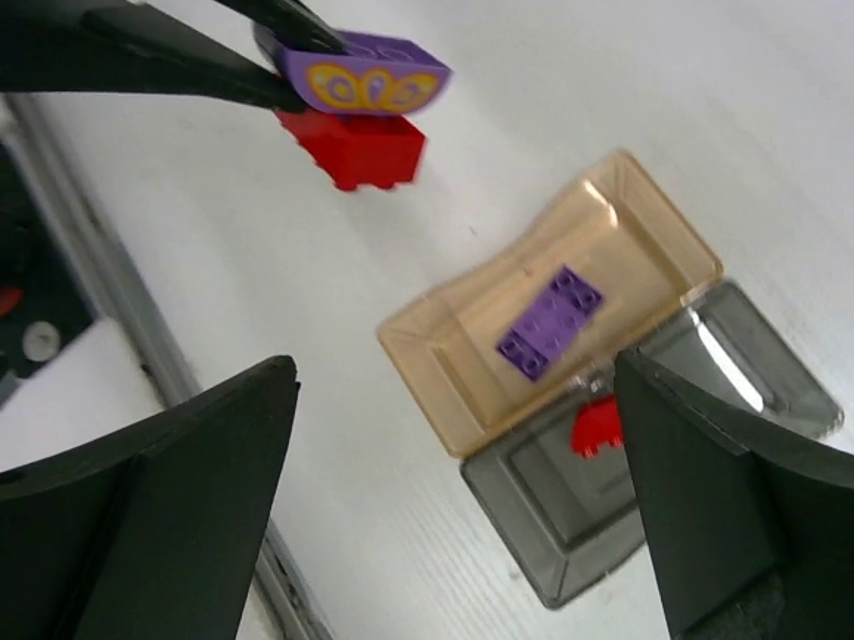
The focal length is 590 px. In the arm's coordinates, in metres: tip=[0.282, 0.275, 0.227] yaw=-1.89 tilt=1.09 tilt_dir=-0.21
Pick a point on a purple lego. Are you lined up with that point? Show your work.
Purple lego: at (385, 75)
Going straight down, the gripper lands at: (542, 391)
Gap right in the picture ≈ -0.030 m
Gap up in the picture ≈ 0.102 m
Picture right, in the arm's axes = (cos(yaw), sin(yaw)) = (cos(-1.89), sin(-1.89)) = (-0.314, -0.949)
Picture up, in the arm's axes = (-sin(yaw), cos(yaw)) = (0.949, -0.314)
Move = gap right × picture right + gap up × picture up = -0.030 × (-0.314, -0.949) + 0.102 × (0.949, -0.314) = (0.106, -0.004) m
Goal = tip + move = (0.282, 0.275) + (0.106, -0.004) = (0.388, 0.271) m
Length of the move = √(0.106² + (-0.004)²) = 0.106 m
Lined up (within 0.02 m)? 0.106 ≥ 0.02, so no
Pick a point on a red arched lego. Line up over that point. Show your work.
Red arched lego: at (598, 425)
Going straight down, the gripper lands at: (542, 391)
Gap right in the picture ≈ 0.031 m
Gap up in the picture ≈ -0.019 m
Picture right, in the arm's axes = (cos(yaw), sin(yaw)) = (cos(-1.89), sin(-1.89)) = (-0.314, -0.949)
Picture up, in the arm's axes = (-sin(yaw), cos(yaw)) = (0.949, -0.314)
Move = gap right × picture right + gap up × picture up = 0.031 × (-0.314, -0.949) + (-0.019) × (0.949, -0.314) = (-0.028, -0.023) m
Goal = tip + move = (0.282, 0.275) + (-0.028, -0.023) = (0.254, 0.252) m
Length of the move = √((-0.028)² + (-0.023)²) = 0.036 m
Already lined up (within 0.02 m)? 0.036 ≥ 0.02, so no
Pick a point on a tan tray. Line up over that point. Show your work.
Tan tray: at (611, 226)
Going straight down, the gripper lands at: (542, 391)
Gap right in the picture ≈ 0.044 m
Gap up in the picture ≈ 0.096 m
Picture right, in the arm's axes = (cos(yaw), sin(yaw)) = (cos(-1.89), sin(-1.89)) = (-0.314, -0.949)
Picture up, in the arm's axes = (-sin(yaw), cos(yaw)) = (0.949, -0.314)
Move = gap right × picture right + gap up × picture up = 0.044 × (-0.314, -0.949) + 0.096 × (0.949, -0.314) = (0.077, -0.072) m
Goal = tip + move = (0.282, 0.275) + (0.077, -0.072) = (0.359, 0.203) m
Length of the move = √(0.077² + (-0.072)²) = 0.105 m
Already lined up (within 0.02 m)? 0.105 ≥ 0.02, so no
